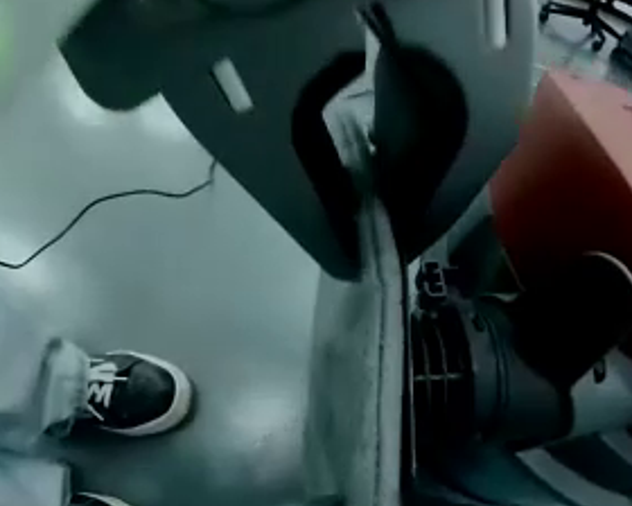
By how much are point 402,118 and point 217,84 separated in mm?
58

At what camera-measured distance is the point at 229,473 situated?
0.390 metres

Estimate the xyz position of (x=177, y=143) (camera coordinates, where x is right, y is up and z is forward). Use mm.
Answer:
(-325, 260, 798)

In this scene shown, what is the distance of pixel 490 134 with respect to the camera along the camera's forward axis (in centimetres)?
7.7

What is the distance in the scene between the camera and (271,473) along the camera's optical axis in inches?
15.27

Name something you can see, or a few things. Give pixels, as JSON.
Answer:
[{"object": "thin grey dust bag", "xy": [357, 344]}]

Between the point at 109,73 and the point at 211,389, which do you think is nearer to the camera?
the point at 109,73

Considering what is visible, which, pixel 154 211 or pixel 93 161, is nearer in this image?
pixel 154 211

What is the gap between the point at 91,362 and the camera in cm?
42.8

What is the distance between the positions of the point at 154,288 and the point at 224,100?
56.7cm

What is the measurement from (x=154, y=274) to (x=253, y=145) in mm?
576

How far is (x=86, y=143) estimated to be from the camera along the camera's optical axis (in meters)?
0.849

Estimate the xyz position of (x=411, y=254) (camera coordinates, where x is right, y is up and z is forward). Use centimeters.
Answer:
(3.0, 0.0, 10.6)

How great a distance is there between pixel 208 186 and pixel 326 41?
682 millimetres

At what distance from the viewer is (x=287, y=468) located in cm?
39.0

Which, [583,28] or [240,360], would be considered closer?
[240,360]

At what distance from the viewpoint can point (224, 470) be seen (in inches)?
15.46

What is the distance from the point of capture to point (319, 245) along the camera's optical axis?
10.0cm
